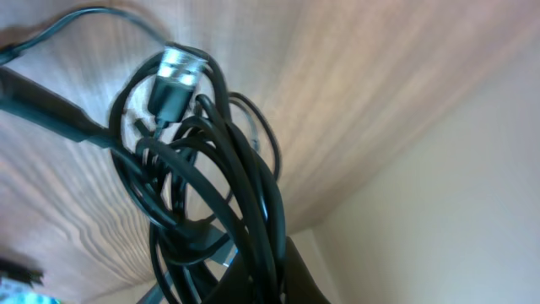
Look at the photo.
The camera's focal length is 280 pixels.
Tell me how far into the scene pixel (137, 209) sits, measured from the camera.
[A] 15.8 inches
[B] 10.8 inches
[A]
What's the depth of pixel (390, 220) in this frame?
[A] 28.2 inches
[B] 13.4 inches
[A]
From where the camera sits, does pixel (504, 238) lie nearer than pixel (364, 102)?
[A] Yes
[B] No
[B]
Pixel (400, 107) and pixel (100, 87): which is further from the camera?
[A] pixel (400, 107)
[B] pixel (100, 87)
[A]
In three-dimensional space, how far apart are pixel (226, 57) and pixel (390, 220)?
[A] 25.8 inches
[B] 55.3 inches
[A]
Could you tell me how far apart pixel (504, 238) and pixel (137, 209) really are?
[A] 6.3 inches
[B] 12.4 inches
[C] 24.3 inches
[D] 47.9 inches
[C]
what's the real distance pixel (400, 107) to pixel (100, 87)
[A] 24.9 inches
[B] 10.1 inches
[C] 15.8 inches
[C]
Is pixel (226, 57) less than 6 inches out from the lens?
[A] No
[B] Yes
[A]
